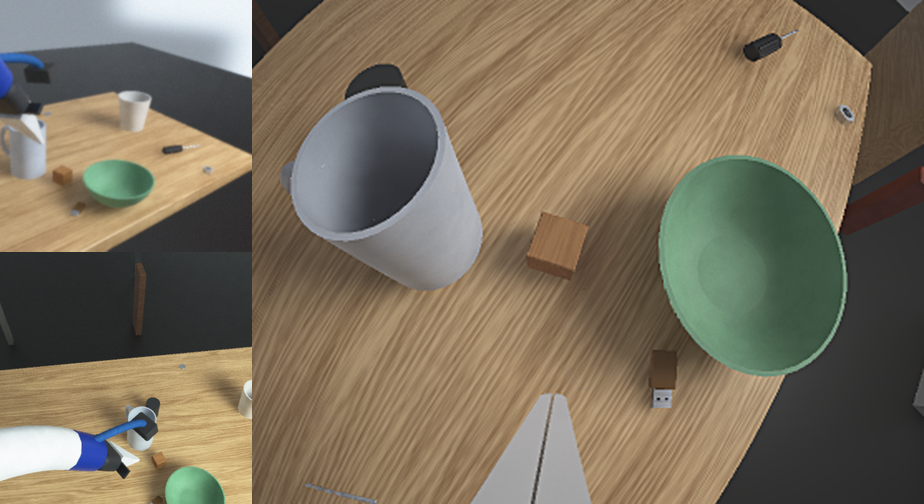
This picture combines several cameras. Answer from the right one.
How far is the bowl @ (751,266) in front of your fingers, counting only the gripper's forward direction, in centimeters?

around 15.4 cm

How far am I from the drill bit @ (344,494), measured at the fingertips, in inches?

around 7.9 in

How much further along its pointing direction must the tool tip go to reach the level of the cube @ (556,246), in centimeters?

around 11.7 cm

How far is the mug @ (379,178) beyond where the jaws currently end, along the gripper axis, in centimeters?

around 11.3 cm

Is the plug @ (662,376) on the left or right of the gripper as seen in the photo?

right

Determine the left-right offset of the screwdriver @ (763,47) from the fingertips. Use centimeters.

right: 16.4 cm

